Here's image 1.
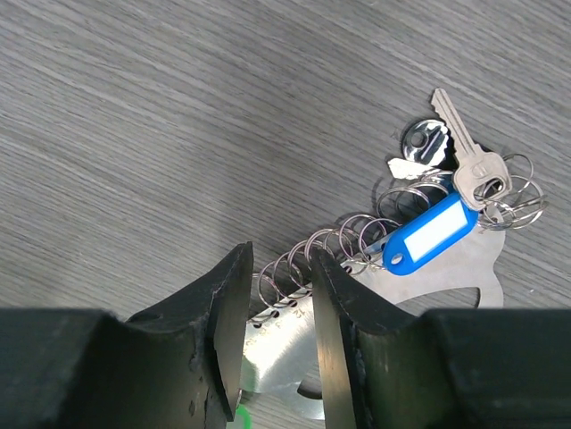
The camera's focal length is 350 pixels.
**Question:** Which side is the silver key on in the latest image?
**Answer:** right

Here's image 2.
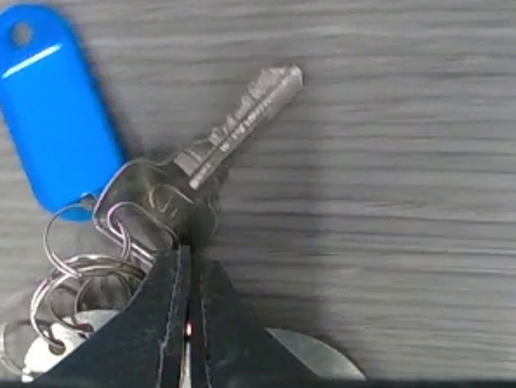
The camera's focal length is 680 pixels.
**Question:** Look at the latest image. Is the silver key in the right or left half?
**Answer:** left

